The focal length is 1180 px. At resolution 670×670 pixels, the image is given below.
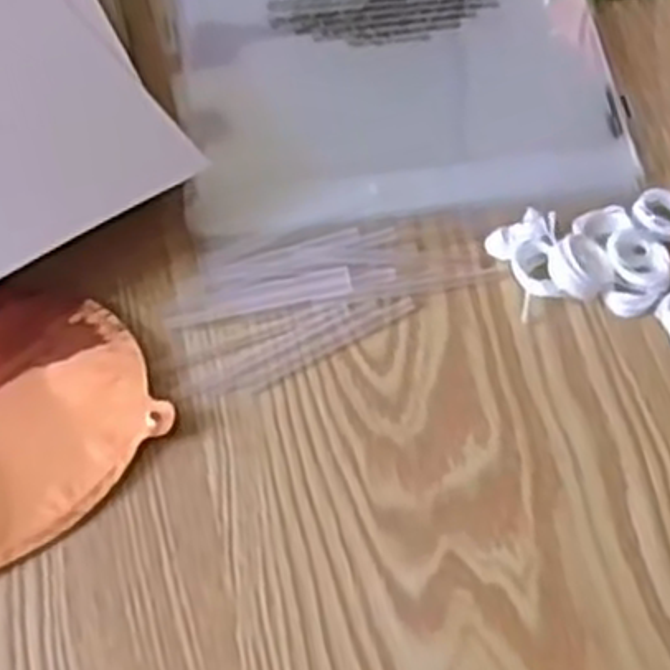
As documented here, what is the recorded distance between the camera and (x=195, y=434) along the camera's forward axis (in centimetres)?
47.3

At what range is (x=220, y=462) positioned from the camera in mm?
466

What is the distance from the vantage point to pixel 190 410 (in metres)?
0.478

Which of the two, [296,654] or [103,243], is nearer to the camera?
[296,654]

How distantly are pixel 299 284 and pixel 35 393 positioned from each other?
11.5cm

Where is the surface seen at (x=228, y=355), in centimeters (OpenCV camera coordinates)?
(-4.3, 0.8, 49.0)

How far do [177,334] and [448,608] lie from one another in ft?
0.521

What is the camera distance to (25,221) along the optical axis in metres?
0.509

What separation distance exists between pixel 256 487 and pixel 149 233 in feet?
0.424

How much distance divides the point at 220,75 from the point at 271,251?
106 mm

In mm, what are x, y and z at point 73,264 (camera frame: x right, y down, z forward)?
(-111, -30, 509)

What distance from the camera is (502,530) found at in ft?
1.452

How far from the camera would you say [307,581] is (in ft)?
1.441

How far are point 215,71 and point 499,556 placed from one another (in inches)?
10.75

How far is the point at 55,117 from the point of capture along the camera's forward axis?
0.531 m

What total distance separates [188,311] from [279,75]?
0.135 meters

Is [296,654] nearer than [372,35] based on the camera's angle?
Yes

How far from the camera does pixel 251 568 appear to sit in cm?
44.3

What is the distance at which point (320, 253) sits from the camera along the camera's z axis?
51.0cm

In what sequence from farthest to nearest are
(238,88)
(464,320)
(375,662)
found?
(238,88), (464,320), (375,662)

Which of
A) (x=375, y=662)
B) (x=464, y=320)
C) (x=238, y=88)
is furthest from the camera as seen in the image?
(x=238, y=88)

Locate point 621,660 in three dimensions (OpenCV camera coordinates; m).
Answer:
(0.100, 0.114, 0.415)

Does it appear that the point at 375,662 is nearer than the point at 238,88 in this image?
Yes
